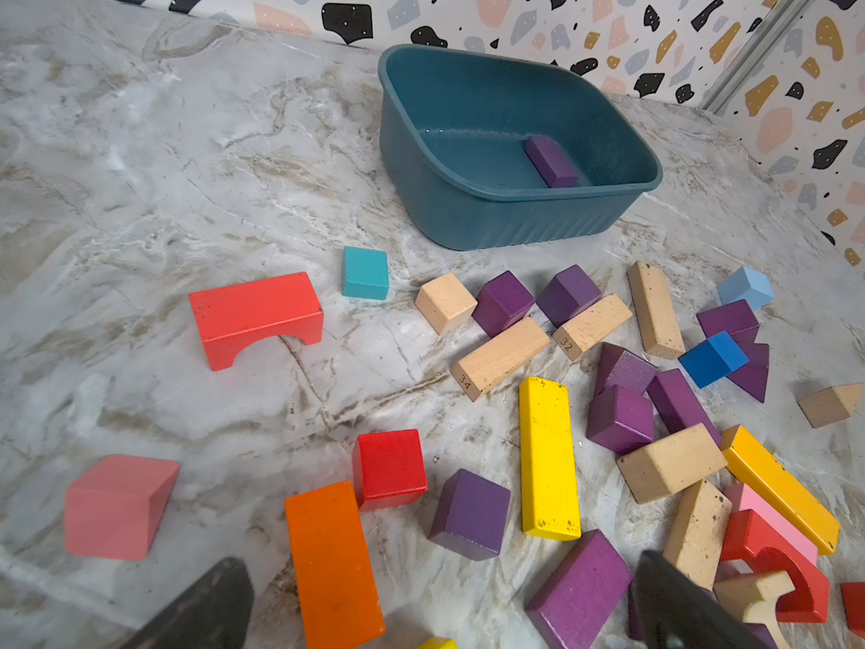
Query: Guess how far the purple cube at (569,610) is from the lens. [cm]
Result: ~18.9 centimetres.
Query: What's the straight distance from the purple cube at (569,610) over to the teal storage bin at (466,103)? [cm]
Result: ~38.1 centimetres.
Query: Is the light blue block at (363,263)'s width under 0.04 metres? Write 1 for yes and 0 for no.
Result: 1
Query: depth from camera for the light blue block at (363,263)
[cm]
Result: ~24.8 centimetres.
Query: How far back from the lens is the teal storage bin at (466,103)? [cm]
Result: ~36.2 centimetres.
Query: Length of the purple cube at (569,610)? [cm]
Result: ~5.7 centimetres.
